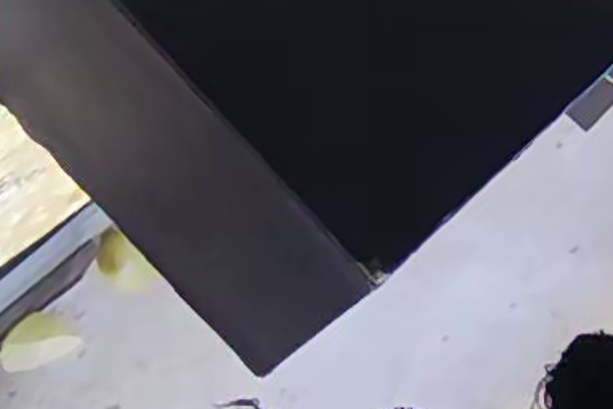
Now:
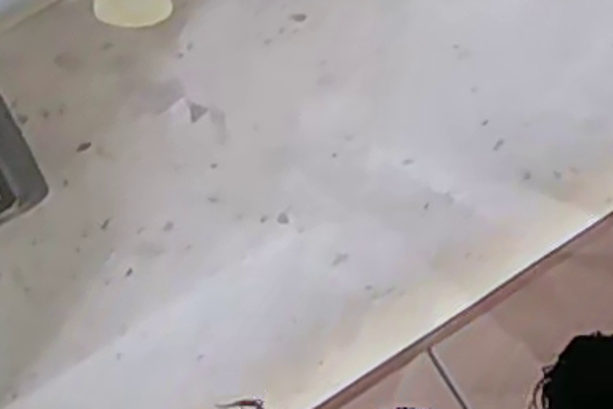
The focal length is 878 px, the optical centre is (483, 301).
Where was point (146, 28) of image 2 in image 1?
out of view
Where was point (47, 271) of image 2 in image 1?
out of view
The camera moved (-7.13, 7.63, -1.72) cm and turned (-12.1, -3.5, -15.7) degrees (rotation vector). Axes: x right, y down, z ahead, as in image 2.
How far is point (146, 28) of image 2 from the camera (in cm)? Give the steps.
Match in image 1: out of view, so can't triangulate
Depth by eye ≈ 54.6 cm
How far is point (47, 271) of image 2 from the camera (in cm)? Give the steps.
Match in image 1: out of view, so can't triangulate
Depth by eye ≈ 52.4 cm
